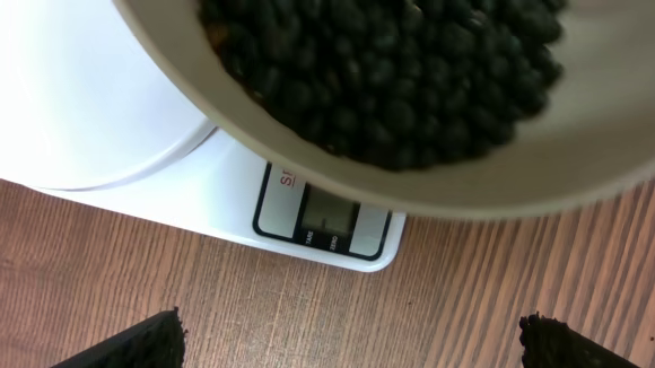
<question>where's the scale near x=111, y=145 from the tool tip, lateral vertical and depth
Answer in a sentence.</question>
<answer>The TCP reaches the scale near x=111, y=145 after a tool-frame translation of 0.094 meters to the left, 0.032 meters up and 0.062 meters forward.</answer>
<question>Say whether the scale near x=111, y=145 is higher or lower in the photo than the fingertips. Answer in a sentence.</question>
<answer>In the photo, the scale near x=111, y=145 appears higher than the fingertips.</answer>
